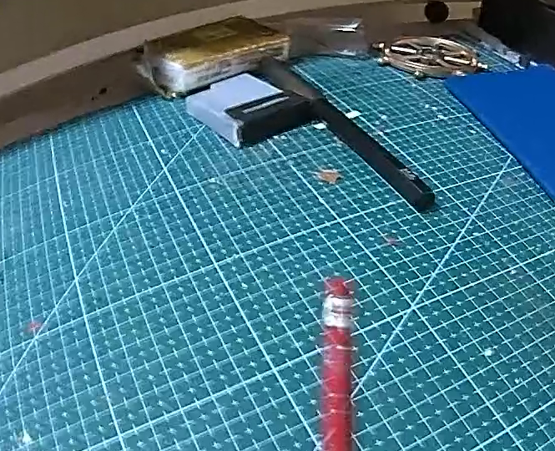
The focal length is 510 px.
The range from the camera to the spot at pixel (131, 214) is 20.7 centimetres.
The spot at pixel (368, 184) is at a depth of 21.2 centimetres.
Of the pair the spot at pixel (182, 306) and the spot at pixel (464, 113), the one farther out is the spot at pixel (464, 113).
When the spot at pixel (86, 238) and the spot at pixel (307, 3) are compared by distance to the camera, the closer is the spot at pixel (86, 238).
